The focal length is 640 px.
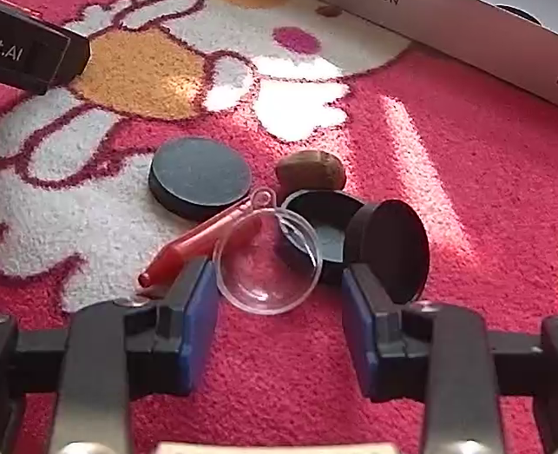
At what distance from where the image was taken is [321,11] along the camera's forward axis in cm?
31.8

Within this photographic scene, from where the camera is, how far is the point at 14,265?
174 mm

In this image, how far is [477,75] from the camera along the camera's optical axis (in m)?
0.300

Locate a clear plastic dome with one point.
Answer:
(267,264)

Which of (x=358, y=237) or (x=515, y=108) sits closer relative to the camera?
(x=358, y=237)

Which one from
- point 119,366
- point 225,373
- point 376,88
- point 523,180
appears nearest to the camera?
point 119,366

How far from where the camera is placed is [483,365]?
8.1 centimetres

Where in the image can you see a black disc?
(199, 177)

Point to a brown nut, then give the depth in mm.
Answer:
(311,167), 210 mm

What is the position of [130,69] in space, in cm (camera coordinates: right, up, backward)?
(-6.0, 6.3, -25.1)

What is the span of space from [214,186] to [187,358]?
0.110 meters

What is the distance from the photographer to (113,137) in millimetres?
220

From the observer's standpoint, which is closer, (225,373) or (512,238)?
(225,373)

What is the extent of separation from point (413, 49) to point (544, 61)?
0.066 metres

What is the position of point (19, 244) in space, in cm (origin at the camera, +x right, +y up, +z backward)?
(-7.5, -0.7, -17.8)

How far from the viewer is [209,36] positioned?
28.1 cm

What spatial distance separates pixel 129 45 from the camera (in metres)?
0.263

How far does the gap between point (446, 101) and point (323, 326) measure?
0.144m

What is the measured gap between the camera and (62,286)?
0.172 m

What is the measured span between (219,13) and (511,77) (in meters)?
0.147

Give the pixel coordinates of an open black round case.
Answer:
(357, 238)
